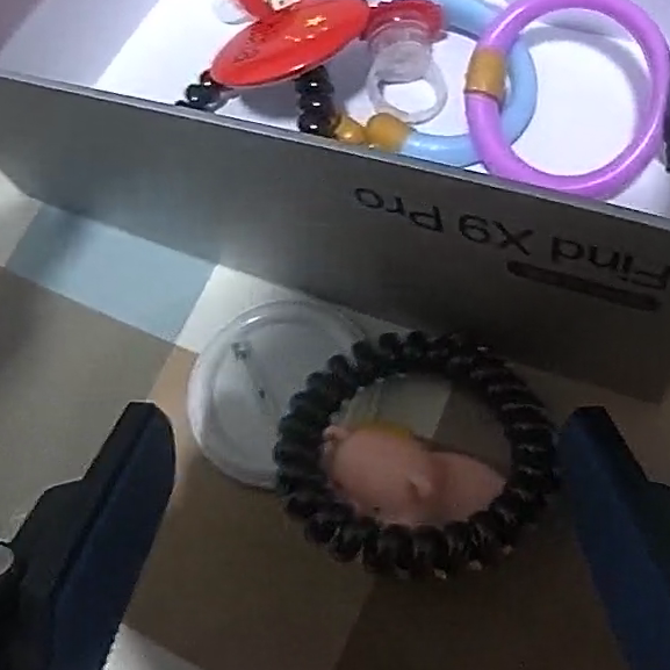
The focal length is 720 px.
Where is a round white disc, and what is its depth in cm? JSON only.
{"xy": [236, 388], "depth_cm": 15.0}
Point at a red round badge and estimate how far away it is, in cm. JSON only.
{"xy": [288, 40], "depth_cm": 16.6}
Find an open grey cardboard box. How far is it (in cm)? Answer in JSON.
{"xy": [526, 237], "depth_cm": 9.8}
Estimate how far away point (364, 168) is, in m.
0.100
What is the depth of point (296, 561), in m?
0.130
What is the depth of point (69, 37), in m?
0.195
